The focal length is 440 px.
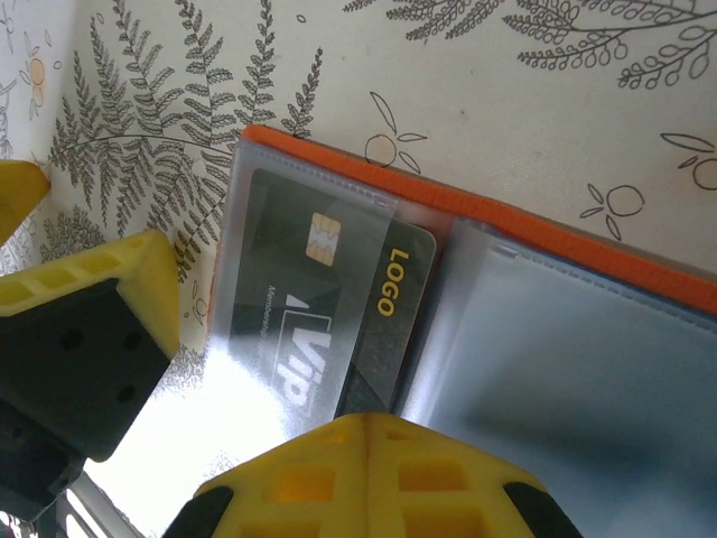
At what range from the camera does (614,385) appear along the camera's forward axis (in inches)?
3.13

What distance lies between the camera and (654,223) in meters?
0.076

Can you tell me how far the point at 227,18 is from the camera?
0.124 m

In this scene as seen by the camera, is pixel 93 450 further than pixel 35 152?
No

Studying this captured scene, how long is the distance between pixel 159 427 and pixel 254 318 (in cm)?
8.9

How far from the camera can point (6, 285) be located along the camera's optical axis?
0.366 ft

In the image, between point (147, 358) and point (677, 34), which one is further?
point (147, 358)

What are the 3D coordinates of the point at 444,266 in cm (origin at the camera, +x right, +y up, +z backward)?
(1.8, 0.1, -9.5)

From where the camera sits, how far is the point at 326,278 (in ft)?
0.368

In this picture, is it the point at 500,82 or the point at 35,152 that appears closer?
the point at 500,82

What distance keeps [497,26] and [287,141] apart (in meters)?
0.058

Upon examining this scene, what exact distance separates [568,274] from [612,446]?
0.034m

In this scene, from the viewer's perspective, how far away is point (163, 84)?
0.473 ft

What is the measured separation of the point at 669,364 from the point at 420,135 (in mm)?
65

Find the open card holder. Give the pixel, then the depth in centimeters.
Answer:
(448, 202), 9.4 centimeters

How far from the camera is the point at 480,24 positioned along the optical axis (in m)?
0.087

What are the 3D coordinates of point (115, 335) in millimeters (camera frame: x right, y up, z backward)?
(-68, -19, -120)

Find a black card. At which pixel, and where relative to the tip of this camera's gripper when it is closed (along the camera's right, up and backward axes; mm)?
(336, 303), offset (-8, 27, -19)

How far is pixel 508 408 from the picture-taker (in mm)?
91
